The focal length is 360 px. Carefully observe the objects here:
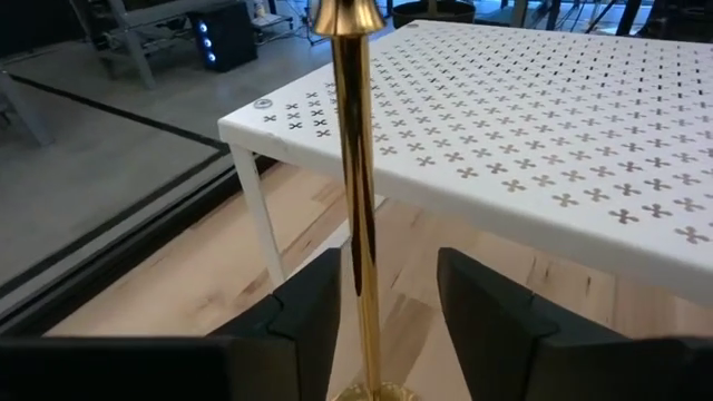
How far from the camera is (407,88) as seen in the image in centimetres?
20.2

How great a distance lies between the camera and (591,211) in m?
0.12

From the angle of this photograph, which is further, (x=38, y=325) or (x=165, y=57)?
(x=165, y=57)

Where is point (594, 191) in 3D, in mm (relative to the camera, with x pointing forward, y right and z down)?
(123, 81, -5)

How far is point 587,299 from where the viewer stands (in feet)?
0.87

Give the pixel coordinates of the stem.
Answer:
[365,277]

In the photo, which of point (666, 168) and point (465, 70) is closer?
point (666, 168)

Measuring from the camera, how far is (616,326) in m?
0.24

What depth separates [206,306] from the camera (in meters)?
0.27

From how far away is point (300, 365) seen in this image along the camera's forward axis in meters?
0.06

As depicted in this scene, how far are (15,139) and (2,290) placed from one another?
5.412 feet

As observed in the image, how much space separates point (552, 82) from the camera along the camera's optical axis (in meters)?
0.20

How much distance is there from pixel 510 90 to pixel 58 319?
13.52 inches

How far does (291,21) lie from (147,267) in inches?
178.34

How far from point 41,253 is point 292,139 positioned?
6.497 ft

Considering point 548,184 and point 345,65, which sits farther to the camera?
point 548,184

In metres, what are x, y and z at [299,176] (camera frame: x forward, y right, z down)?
(0.406, -0.068, -0.031)

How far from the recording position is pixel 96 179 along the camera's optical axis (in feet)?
6.66
